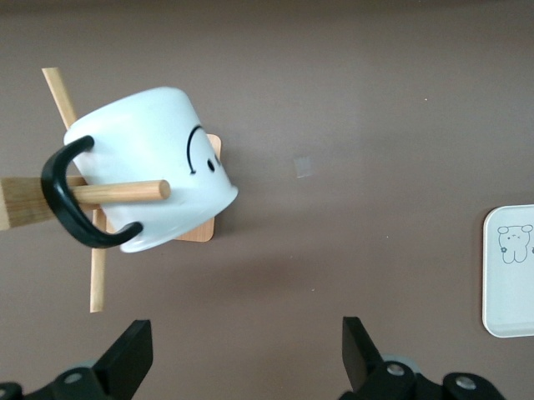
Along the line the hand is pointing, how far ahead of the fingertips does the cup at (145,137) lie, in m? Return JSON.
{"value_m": 0.046}
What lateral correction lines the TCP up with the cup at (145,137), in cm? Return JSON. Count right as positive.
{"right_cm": -6.7}
